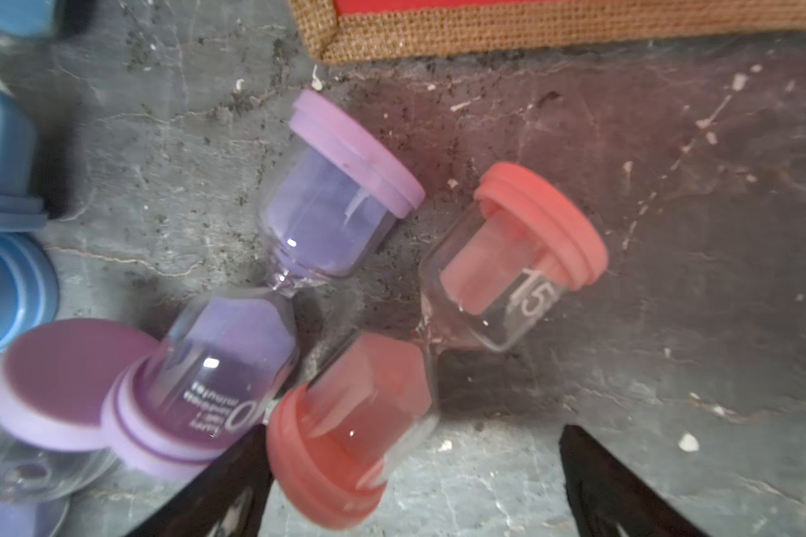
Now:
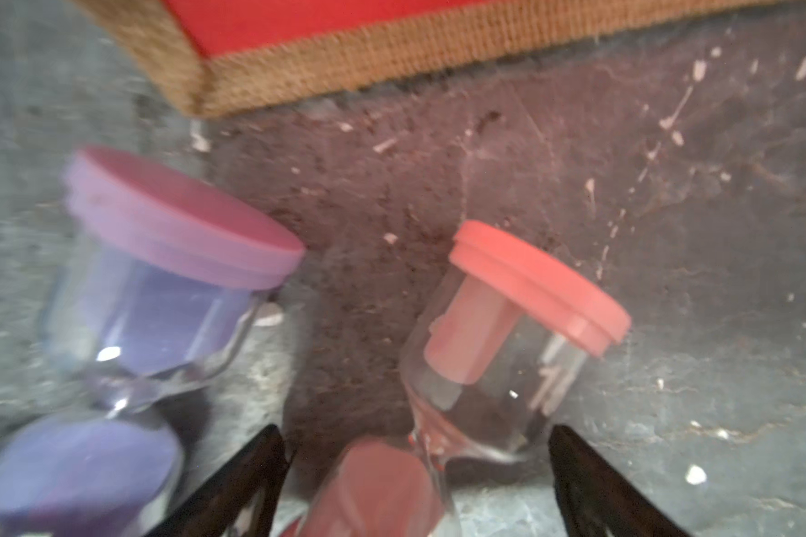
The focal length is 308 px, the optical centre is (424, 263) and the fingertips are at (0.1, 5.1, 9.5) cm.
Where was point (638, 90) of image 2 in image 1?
[682, 91]
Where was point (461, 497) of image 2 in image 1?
[477, 415]
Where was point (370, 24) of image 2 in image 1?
[468, 5]
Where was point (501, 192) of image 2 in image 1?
[550, 160]
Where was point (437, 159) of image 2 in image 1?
[500, 124]
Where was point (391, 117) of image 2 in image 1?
[469, 84]
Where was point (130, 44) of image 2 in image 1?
out of view
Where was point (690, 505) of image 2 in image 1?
[680, 470]
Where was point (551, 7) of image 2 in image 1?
[615, 10]
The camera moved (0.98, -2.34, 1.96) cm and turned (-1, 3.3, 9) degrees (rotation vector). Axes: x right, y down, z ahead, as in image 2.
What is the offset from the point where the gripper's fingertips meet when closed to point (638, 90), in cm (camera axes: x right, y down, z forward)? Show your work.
Same point in image 1: (682, 91)
Lens distortion: small
With the camera's turn undone = (682, 91) rotated by (1, -3.3, -9) degrees = (627, 56)
Parallax in y = 56 - 90 = -34 px
Pixels from centre = 56 - 263 = -207 px
Depth = (focal length * move down - pixels from centre * move ahead) / parallax = (308 * (-2.34) - (-207) * 1.96) / (-34) = (-720.72 - (-405.72)) / (-34) = -315 / (-34) = 9.3 cm
Right of the camera ≈ 6.5 cm
Down from the camera ≈ -4.9 cm
From the fingertips = (right, down, depth) - fingertips = (6.5, -4.9, 9.3) - (0.1, 5.1, 9.5) = (6.4, -10.0, -0.2) cm
Would closing now pinch that exact spot? no
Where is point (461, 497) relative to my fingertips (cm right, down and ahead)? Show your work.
Same point in image 1: (477, 415)
Lens distortion: small
With the camera's turn undone = (477, 415) rotated by (1, -3.3, -9) degrees = (481, 398)
Parallax in y = 398 - 497 = -99 px
Pixels from centre = 398 - 263 = 135 px
Depth = (focal length * move down - pixels from centre * move ahead) / parallax = (308 * (-2.34) - 135 * 1.96) / (-99) = (-720.72 - 264.6) / (-99) = -985.32 / (-99) = 10.0 cm
Right of the camera ≈ 1.2 cm
Down from the camera ≈ 7.1 cm
From the fingertips = (right, down, depth) - fingertips = (1.2, 7.1, 10.0) - (0.1, 5.1, 9.5) = (1.1, 2.0, 0.5) cm
Would closing now pinch that exact spot? no
